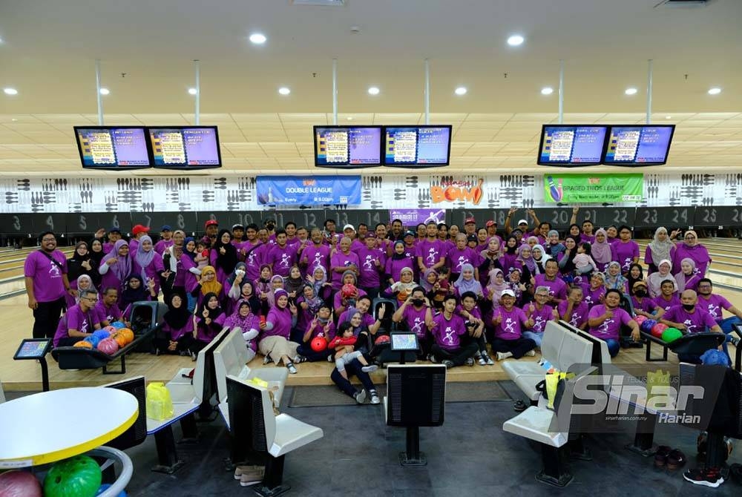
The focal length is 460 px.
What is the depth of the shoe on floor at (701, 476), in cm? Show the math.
Opposite edges: (683, 473), (724, 480)
True size: about 27.0 cm
Apparent size = sqrt((724 - 683)^2 + (480 - 473)^2) = 42 px
Depth = focal length * true size / apparent size = 460 * 27.0 / 42 = 295.7 cm
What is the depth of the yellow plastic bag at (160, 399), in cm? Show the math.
Opposite edges: (159, 381), (159, 421)
True size: about 27.7 cm
Apparent size = 421 - 381 = 40 px
Depth = focal length * true size / apparent size = 460 * 27.7 / 40 = 318.6 cm
